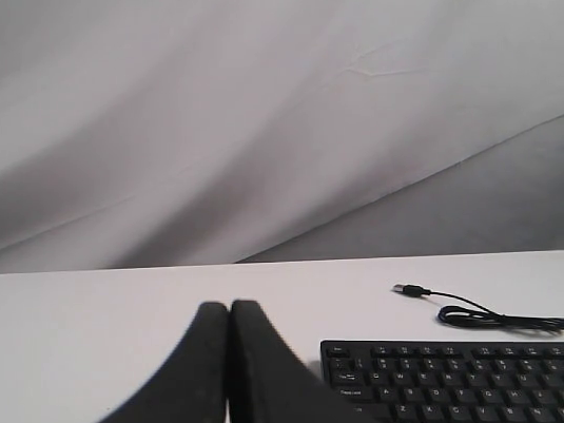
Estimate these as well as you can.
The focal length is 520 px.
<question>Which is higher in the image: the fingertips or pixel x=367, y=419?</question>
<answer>In the image, the fingertips appear higher than pixel x=367, y=419.</answer>
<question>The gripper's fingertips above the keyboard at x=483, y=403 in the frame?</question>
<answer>Yes.</answer>
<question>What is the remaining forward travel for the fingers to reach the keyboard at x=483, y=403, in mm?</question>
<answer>About 146 millimeters along the axis.</answer>
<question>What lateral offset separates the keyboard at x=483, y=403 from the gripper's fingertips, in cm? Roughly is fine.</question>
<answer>Maybe 15 centimeters right.</answer>
